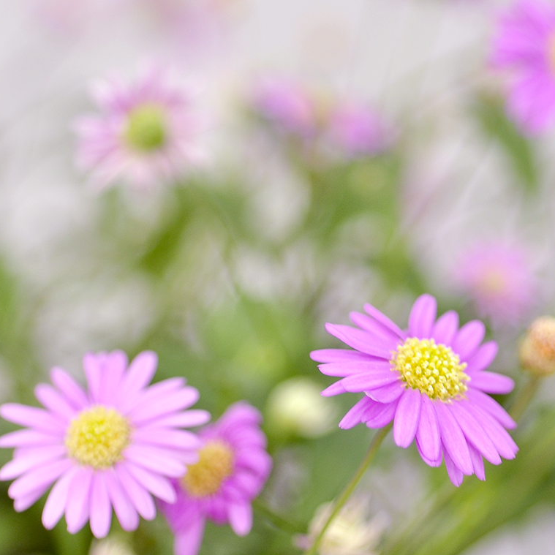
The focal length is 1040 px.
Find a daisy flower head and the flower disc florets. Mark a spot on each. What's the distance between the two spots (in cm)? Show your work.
Daisy flower head: pixel (102, 443), depth ≈ 11.7 cm
Flower disc florets: pixel (431, 368), depth ≈ 11.6 cm
Offset across the image ≈ 3.8 cm
Depth offset = 11.7 − 11.6 = 0.1 cm
Straight-line distance = √(offset across the image² + depth offset²) = √(3.8² + 0.1²) = 3.8 cm
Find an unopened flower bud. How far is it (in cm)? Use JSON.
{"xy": [345, 538], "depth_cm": 14.6}
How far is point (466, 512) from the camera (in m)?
0.164
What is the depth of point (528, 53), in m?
0.171
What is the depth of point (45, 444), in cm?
11.9
